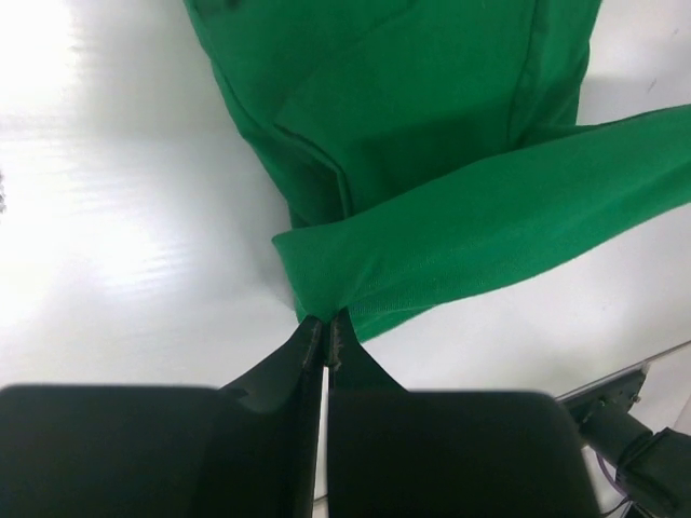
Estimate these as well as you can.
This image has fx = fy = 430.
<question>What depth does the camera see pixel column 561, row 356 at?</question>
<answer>454 mm</answer>
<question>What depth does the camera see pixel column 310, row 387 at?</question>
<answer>77 mm</answer>
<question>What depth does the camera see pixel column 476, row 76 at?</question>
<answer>252 mm</answer>
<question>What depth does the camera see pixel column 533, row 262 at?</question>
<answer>201 mm</answer>
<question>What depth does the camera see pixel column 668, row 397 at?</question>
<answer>662 mm</answer>
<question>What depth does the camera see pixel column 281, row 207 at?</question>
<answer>237 mm</answer>
